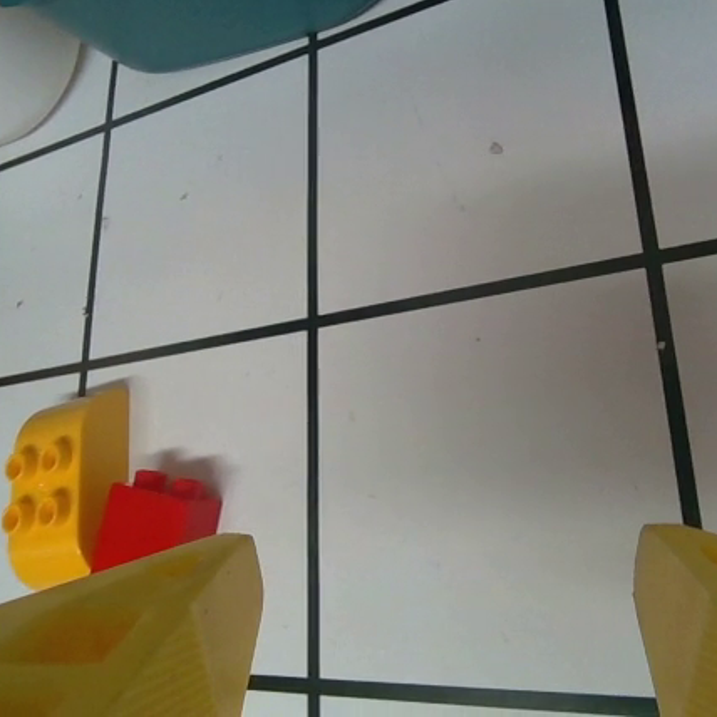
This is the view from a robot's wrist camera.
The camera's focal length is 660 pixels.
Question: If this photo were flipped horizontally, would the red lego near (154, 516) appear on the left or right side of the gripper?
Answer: right

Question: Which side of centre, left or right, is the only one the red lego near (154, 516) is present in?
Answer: left

